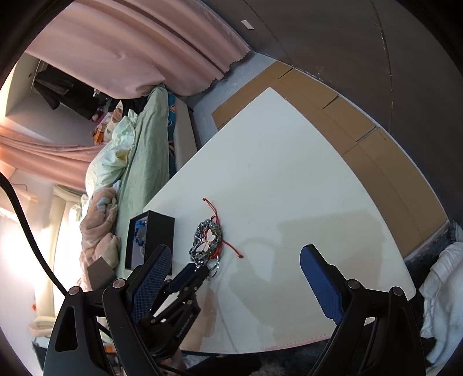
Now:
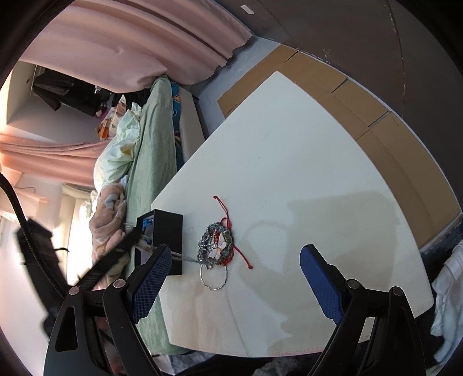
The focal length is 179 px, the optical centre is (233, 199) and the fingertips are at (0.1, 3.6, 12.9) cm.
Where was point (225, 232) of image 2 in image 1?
[214, 228]
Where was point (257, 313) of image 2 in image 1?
[244, 309]
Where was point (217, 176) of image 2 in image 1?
[208, 181]
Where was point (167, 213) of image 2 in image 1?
[160, 215]
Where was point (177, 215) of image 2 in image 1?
[169, 218]
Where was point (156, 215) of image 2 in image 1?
[150, 216]
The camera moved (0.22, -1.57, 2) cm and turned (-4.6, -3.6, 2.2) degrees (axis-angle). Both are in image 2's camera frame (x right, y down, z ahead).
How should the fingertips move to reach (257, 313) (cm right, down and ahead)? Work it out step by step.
Match in image 1: (244, 309)
Lens distortion: too large to triangulate
Depth ≈ 17.4 cm
Right of the camera ≈ 2.7 cm
Down from the camera ≈ 13.3 cm
Offset = (right, down, depth) - fingertips = (2.7, 13.3, 17.4) - (0.1, 3.6, 12.9) = (2.6, 9.7, 4.5) cm
Between the fingers? no
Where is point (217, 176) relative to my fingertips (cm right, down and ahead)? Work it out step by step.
Match in image 1: (208, 181)
Lens distortion: small
Corrected for the turn = (208, 181) rotated by (4.6, 3.6, -2.2) degrees = (218, 167)
Disparity in y = 167 - 176 = -9 px, too small to triangulate
Depth ≈ 27.8 cm
Right of the camera = (x - centre x) · depth / focal length = (217 - 233) · 27.8 / 179 = -2.5 cm
Down from the camera = (y - centre y) · depth / focal length = (176 - 199) · 27.8 / 179 = -3.6 cm
Offset = (right, down, depth) - fingertips = (-2.5, -3.6, 27.8) - (0.1, 3.6, 12.9) = (-2.6, -7.2, 14.9) cm
Between the fingers? no
